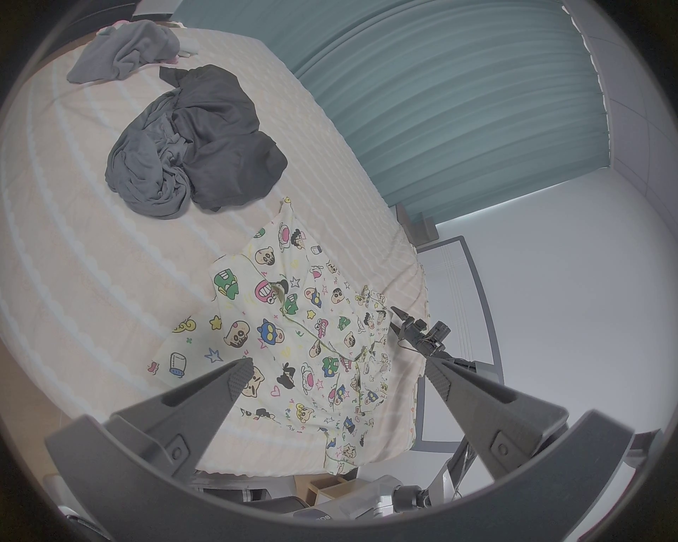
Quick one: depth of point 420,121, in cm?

The distance between the lens and point 420,121 is 103.1 centimeters.

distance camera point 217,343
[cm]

Point 217,343 appears at a camera distance of 23.2 centimeters.

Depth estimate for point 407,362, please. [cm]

Relative to the camera, point 407,362 sits at a depth of 70.7 centimeters.

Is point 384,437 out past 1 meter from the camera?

no

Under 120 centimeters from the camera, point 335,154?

yes

